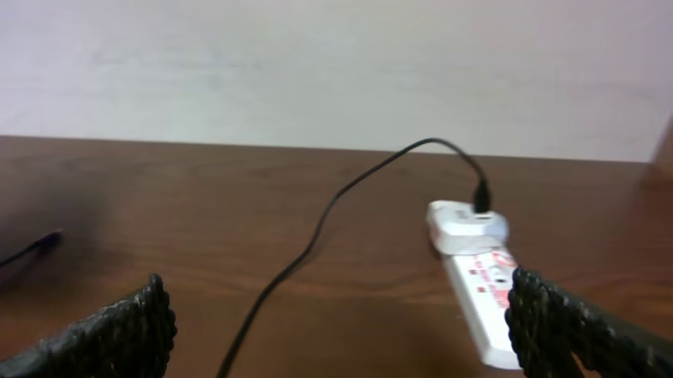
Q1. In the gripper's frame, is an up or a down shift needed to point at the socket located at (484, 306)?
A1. Move down.

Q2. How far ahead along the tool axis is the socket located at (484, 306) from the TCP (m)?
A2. Approx. 0.147 meters.

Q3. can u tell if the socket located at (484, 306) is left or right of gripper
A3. Right for the socket located at (484, 306).

